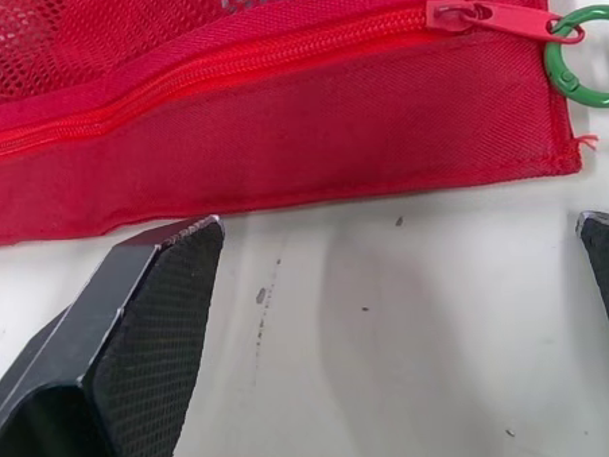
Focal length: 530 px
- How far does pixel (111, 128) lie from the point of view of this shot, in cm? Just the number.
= 14.1
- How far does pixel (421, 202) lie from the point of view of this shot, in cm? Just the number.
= 11.0
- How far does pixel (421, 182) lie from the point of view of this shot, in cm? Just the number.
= 11.1
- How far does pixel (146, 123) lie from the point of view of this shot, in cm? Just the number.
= 13.5
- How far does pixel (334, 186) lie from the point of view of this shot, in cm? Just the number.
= 12.0
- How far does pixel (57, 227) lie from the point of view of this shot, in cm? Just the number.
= 15.1
